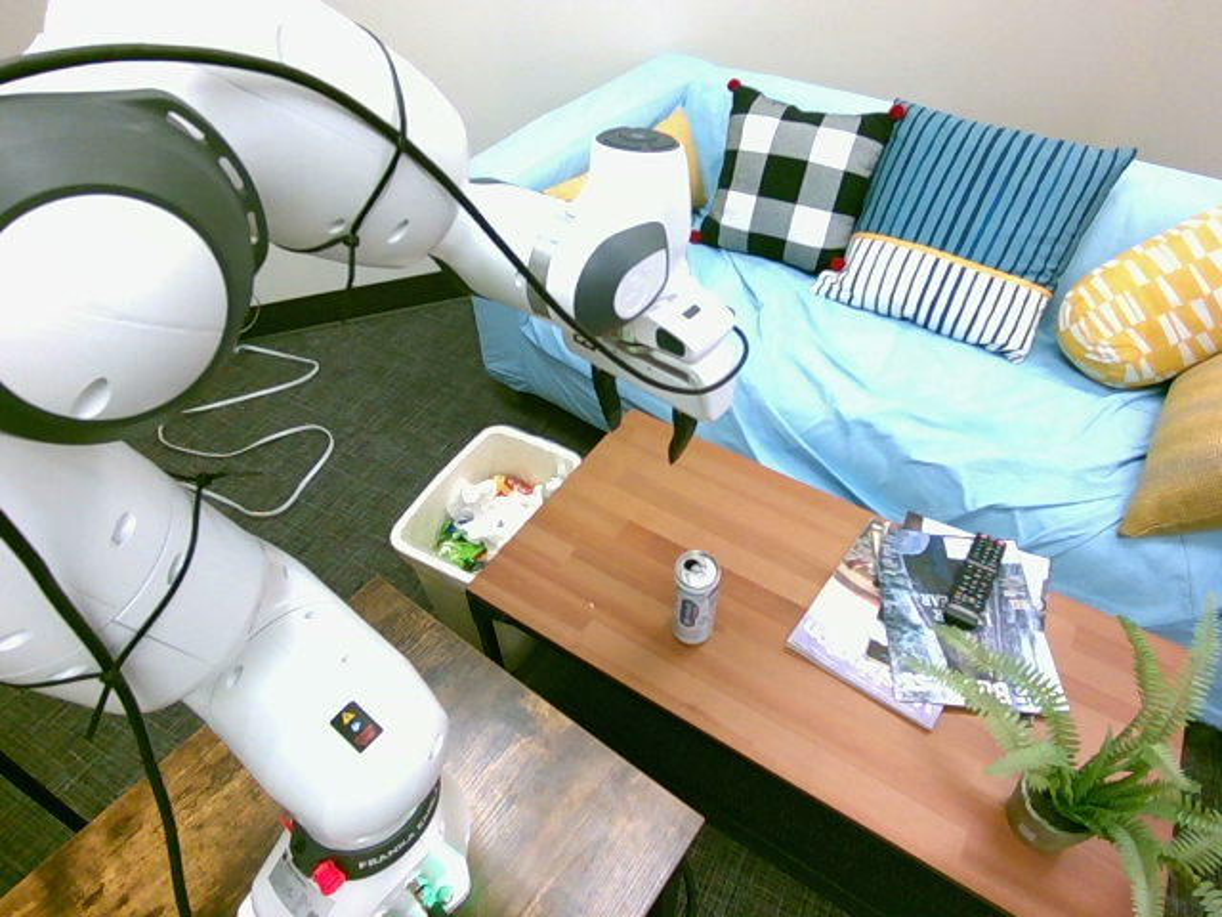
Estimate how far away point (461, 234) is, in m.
0.406
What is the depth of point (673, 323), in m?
0.674
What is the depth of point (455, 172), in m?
0.377
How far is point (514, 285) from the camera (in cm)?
60.0
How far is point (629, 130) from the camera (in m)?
0.609
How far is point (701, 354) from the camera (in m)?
0.676
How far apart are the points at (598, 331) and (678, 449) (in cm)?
24.9
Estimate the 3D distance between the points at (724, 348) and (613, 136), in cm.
21.1
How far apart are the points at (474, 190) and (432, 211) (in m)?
0.032
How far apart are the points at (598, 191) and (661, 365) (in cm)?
19.9
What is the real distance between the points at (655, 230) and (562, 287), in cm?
8.9
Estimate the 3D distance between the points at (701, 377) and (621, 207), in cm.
18.0
